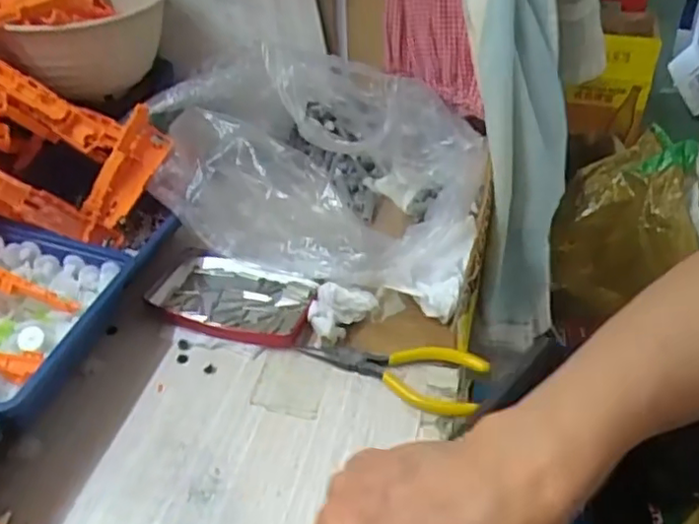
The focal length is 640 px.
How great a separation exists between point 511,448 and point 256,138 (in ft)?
1.069

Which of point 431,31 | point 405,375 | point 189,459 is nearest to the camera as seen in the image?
point 189,459

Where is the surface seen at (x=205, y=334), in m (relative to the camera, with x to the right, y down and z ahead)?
(-0.102, 0.051, 0.454)

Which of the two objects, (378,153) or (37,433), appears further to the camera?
(378,153)

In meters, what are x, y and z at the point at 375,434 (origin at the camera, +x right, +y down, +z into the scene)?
(0.016, 0.105, 0.390)

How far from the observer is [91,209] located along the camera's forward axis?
51.1cm

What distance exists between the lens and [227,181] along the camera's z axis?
0.495 meters

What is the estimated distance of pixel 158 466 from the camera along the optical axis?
378mm

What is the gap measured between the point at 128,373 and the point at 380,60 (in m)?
0.409

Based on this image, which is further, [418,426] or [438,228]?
[438,228]

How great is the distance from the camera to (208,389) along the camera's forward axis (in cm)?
42.2

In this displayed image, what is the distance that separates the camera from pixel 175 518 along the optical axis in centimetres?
35.2

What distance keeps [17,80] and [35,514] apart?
0.319 m

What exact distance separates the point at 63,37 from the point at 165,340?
250mm

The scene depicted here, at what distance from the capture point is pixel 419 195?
56.5 cm

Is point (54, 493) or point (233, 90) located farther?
point (233, 90)

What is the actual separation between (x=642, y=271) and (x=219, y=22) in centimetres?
59.4

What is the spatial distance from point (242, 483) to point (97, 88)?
14.18 inches

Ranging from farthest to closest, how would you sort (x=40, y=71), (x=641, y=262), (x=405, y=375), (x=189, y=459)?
1. (x=641, y=262)
2. (x=40, y=71)
3. (x=405, y=375)
4. (x=189, y=459)

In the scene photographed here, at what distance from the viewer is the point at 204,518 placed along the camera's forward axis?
0.351m

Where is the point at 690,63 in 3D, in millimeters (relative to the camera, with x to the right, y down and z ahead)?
(1296, -755, 2440)

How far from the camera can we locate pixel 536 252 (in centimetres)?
50.7

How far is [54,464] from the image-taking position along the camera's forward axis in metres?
0.395
